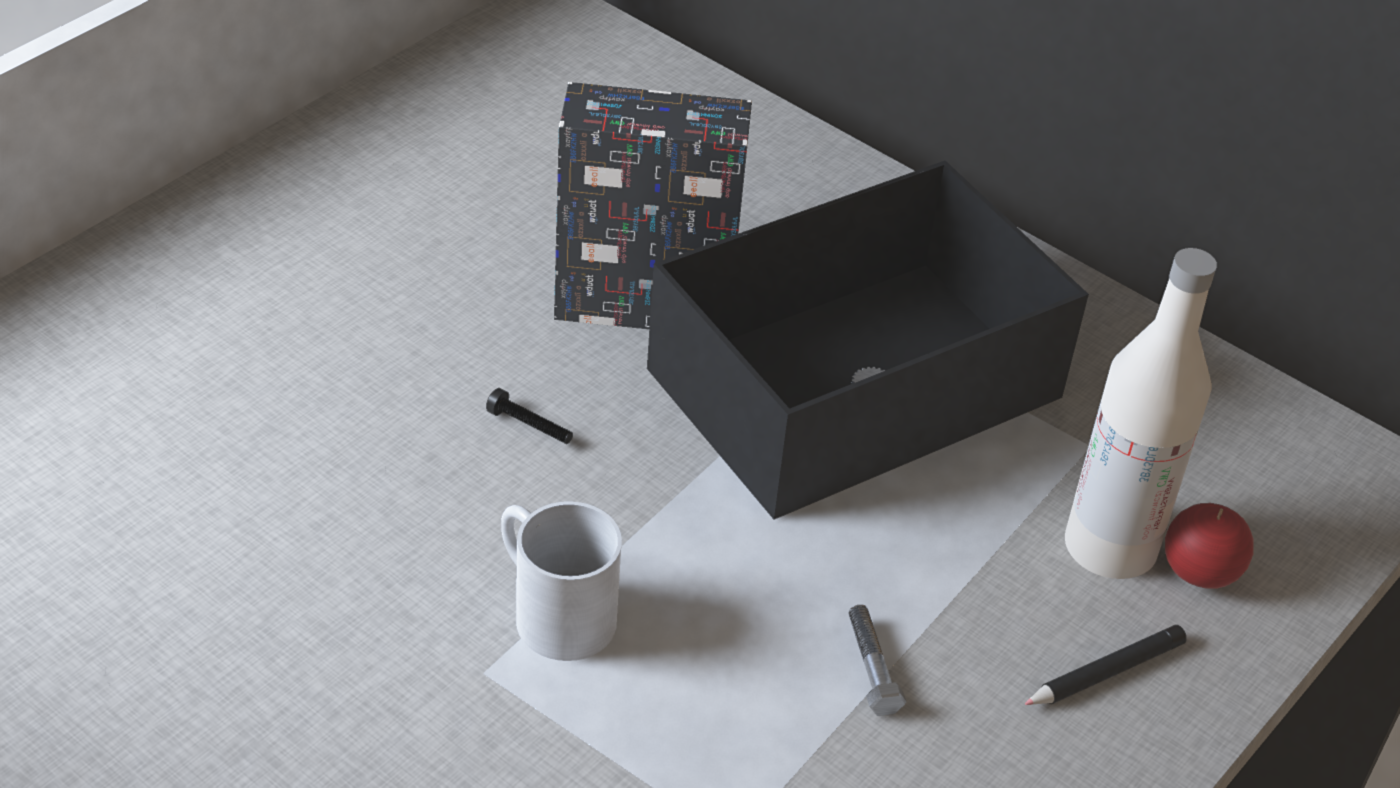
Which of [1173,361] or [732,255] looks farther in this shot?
[732,255]

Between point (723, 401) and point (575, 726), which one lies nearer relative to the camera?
point (575, 726)

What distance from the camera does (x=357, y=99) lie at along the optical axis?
6.887 feet

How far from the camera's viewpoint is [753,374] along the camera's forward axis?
1682mm

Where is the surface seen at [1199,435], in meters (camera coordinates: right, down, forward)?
(0.427, 0.036, 1.839)

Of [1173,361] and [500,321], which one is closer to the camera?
[1173,361]

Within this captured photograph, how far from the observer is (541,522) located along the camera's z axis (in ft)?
5.276

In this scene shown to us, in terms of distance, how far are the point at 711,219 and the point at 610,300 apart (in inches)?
5.12

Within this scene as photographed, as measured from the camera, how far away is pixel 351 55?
2103 mm

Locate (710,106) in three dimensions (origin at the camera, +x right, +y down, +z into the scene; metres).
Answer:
(0.009, -0.237, 1.775)

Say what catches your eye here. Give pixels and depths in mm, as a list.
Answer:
- bolt (525,416): 1780 mm
- box (640,192): 1782 mm

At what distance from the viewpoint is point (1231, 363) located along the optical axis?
190.8cm

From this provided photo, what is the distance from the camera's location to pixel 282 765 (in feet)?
5.033

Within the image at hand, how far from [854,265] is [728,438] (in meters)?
0.244

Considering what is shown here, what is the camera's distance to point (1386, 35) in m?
1.786

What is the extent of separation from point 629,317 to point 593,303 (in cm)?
3.4

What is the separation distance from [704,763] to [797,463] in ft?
0.876

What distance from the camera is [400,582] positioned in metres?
1.663
